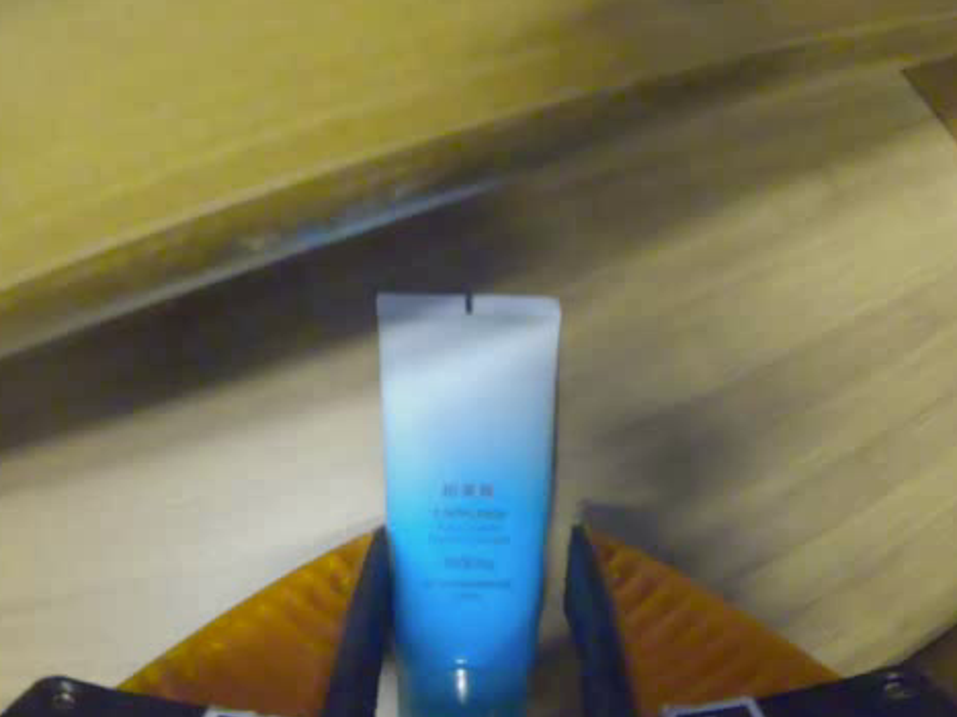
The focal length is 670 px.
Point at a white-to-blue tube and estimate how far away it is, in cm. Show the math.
Position in the image: (468, 509)
Edges: (386, 516), (552, 516)
Span in pixels = 552 - 386 = 166 px
Actual span: about 3.7 cm
Distance = focal length * actual span / span in pixels = 670 * 3.7 / 166 = 14.9 cm
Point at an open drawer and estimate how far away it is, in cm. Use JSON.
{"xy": [789, 349], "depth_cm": 17.9}
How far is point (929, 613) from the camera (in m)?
0.146
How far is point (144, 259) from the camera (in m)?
0.062
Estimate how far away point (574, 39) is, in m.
0.073
